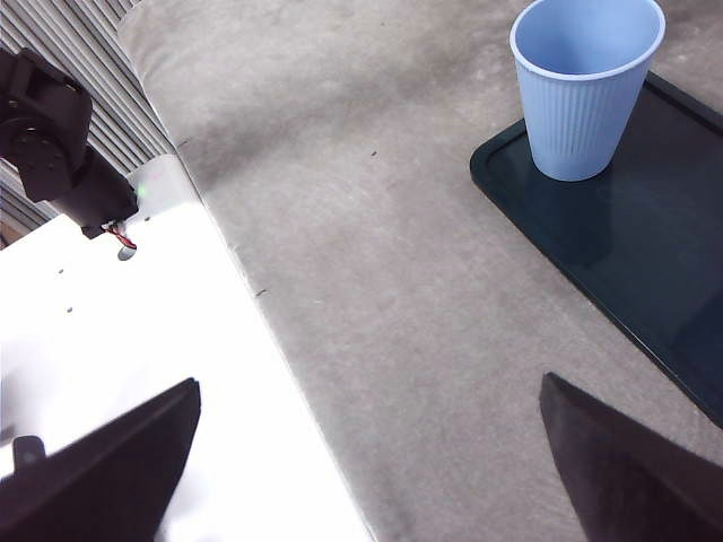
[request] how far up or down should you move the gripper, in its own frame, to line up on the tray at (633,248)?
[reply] down 1.5 in
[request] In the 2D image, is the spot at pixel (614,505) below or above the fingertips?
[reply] below
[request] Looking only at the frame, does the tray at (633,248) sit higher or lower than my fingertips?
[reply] higher
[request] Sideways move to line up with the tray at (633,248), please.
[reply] right 6.8 in
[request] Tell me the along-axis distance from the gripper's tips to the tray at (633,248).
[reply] 8.5 in
